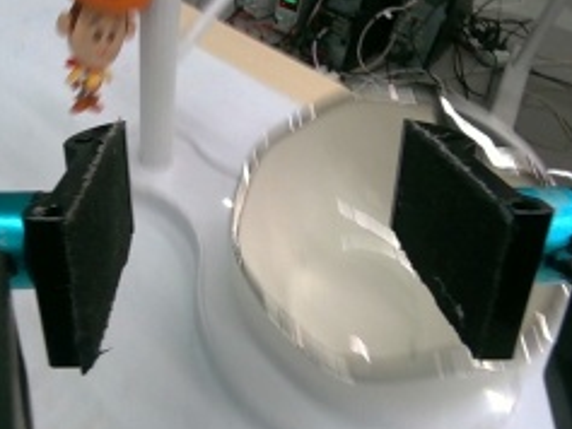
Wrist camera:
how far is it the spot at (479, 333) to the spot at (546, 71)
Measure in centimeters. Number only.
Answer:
201.9
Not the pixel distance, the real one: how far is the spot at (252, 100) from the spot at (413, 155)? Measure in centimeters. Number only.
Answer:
29.9
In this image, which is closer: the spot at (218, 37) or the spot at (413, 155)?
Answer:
spot at (413, 155)
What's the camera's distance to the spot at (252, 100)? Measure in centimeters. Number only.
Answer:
39.2
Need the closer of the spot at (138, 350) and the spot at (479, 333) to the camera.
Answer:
spot at (479, 333)
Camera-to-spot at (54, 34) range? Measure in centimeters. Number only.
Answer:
40.6
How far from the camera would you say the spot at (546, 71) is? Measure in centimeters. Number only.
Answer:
185.4
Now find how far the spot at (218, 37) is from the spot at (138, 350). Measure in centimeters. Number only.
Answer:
30.0
